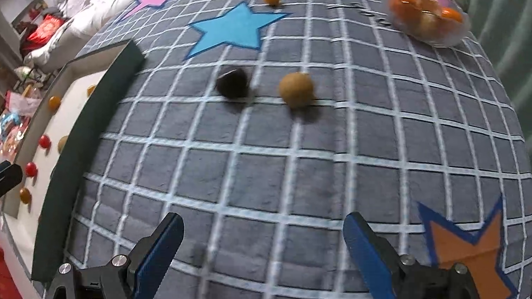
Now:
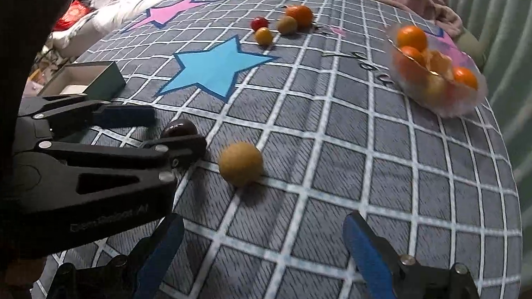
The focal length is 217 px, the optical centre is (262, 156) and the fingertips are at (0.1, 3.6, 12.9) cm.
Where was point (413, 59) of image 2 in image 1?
[407, 2]
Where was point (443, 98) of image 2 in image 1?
[435, 32]
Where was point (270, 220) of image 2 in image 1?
[332, 131]
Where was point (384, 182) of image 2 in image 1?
[406, 95]
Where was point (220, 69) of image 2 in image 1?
[242, 28]
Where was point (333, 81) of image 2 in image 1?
[344, 26]
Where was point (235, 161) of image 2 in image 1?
[294, 85]
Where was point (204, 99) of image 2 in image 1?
[238, 52]
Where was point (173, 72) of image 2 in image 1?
[194, 38]
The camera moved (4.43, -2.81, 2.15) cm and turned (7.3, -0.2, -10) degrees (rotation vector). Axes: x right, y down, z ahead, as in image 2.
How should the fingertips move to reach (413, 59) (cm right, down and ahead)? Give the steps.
Same point in image 1: (407, 2)
Lens distortion: too large to triangulate
Estimated depth ~ 13.8 cm
Right of the camera ~ 12.9 cm
Down from the camera ~ -8.3 cm
Offset = (right, down, depth) - fingertips = (12.9, -8.3, 13.8) - (0.1, 3.6, 12.9) = (12.8, -11.9, 0.9) cm
Would the fingertips close on that exact spot? no
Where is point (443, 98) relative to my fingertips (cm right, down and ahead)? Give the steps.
Same point in image 1: (435, 32)
Lens distortion: too large to triangulate
Estimated depth ~ 14.0 cm
Right of the camera ~ 16.4 cm
Down from the camera ~ -5.3 cm
Offset = (right, down, depth) - fingertips = (16.4, -5.3, 14.0) - (0.1, 3.6, 12.9) = (16.3, -8.9, 1.1) cm
Would the fingertips close on that exact spot? no
